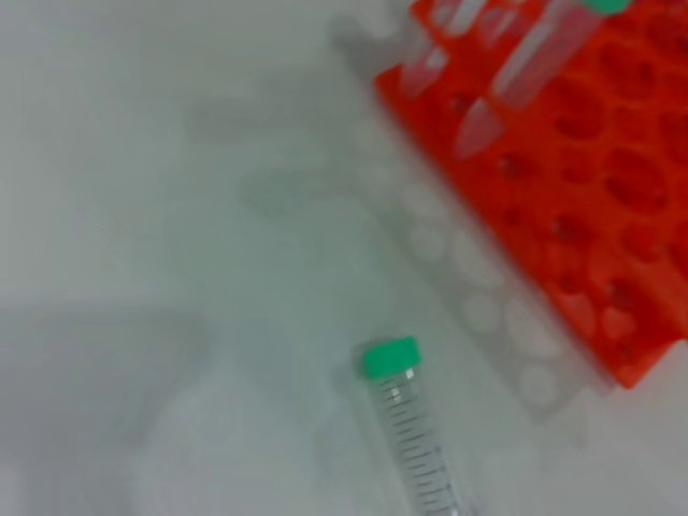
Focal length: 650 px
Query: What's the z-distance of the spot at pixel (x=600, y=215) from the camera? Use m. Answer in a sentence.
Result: Seen from the camera, the spot at pixel (x=600, y=215) lies at a depth of 0.226 metres.
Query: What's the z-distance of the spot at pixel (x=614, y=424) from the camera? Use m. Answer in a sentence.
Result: Seen from the camera, the spot at pixel (x=614, y=424) lies at a depth of 0.259 metres.
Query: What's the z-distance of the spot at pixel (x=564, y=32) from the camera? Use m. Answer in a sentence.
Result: Seen from the camera, the spot at pixel (x=564, y=32) lies at a depth of 0.198 metres.
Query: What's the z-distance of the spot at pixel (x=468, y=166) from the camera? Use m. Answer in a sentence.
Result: Seen from the camera, the spot at pixel (x=468, y=166) lies at a depth of 0.266 metres.
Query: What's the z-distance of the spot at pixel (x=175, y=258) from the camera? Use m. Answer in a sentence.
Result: Seen from the camera, the spot at pixel (x=175, y=258) lies at a depth of 0.232 metres.
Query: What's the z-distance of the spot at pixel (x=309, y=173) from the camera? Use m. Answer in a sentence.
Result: Seen from the camera, the spot at pixel (x=309, y=173) lies at a depth of 0.264 metres.
